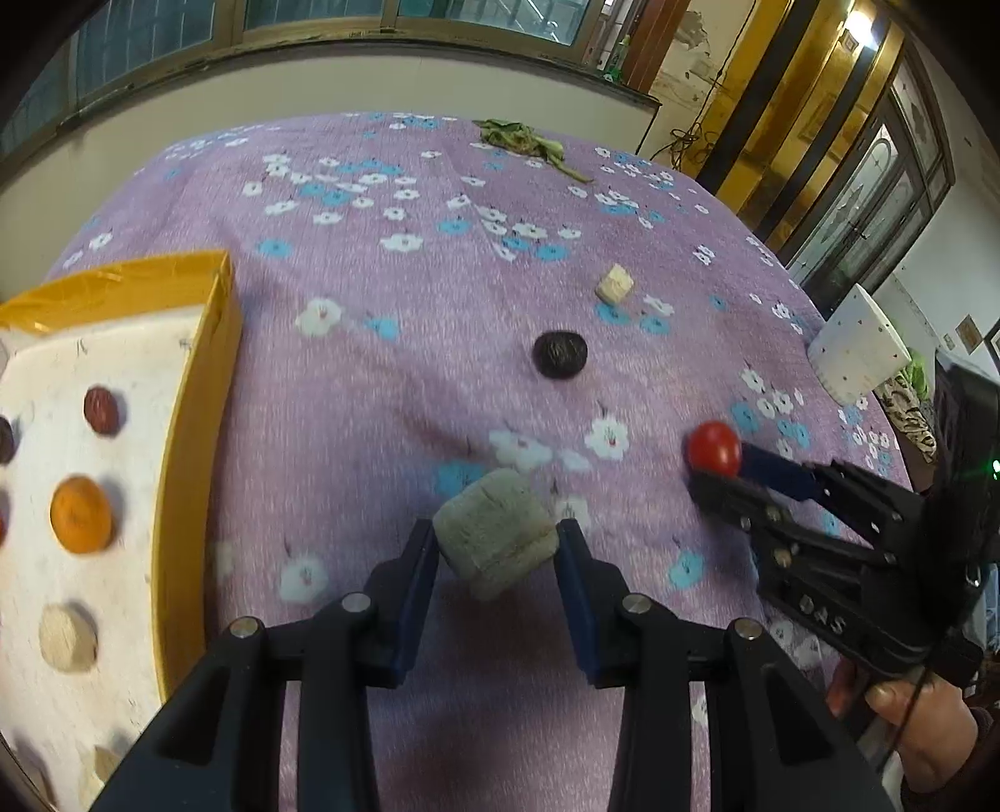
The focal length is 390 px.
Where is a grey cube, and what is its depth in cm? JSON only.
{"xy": [494, 541], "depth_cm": 10.2}
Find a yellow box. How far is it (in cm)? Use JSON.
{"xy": [194, 437], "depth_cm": 10.4}
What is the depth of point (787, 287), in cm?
37.9
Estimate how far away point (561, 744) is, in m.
0.103
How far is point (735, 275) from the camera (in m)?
0.339
